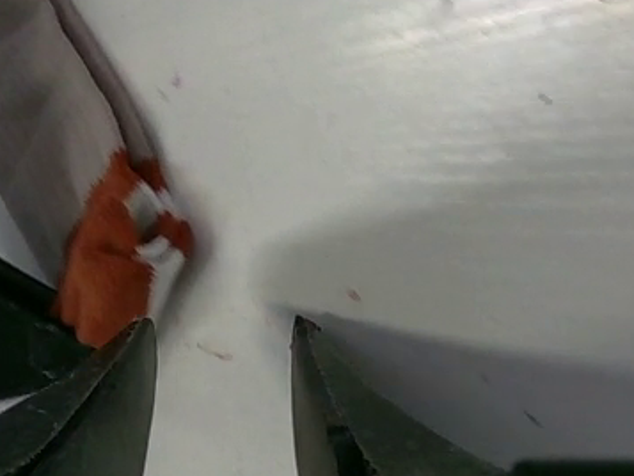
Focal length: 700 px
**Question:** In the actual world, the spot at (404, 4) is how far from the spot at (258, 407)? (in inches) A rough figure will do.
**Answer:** Best guess: 4 in.

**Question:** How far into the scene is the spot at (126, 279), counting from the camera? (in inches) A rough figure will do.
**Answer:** That's 7 in.

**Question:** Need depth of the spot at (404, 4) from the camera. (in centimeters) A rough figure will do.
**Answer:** Estimated at 12 cm.

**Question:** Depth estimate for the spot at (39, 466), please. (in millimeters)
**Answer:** Roughly 73 mm from the viewpoint.

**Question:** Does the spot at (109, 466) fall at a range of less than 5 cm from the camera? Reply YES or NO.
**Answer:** NO.

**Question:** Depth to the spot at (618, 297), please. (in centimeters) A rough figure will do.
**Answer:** About 10 cm.

